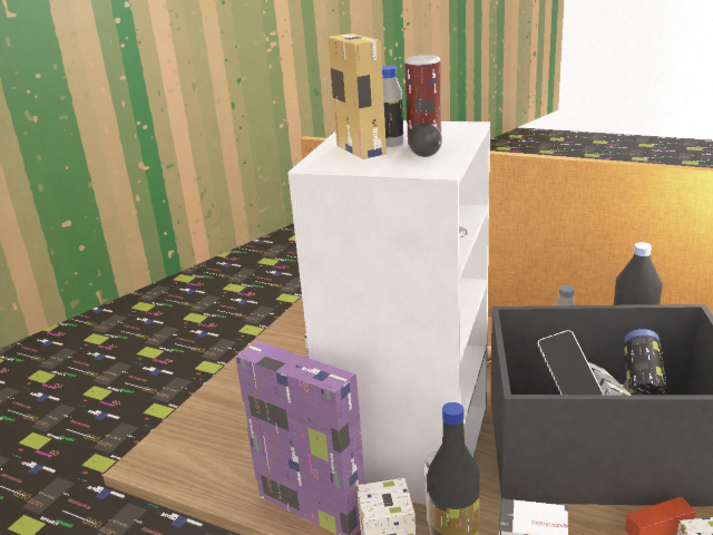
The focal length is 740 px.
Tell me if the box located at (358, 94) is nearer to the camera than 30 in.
no

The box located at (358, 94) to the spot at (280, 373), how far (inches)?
17.4

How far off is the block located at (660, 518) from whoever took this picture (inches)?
46.3

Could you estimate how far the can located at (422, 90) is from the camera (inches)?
43.1

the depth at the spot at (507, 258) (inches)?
70.1

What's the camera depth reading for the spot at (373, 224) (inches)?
42.3

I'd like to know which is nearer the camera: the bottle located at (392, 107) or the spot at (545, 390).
bottle located at (392, 107)

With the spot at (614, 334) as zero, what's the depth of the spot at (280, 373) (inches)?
-11.3

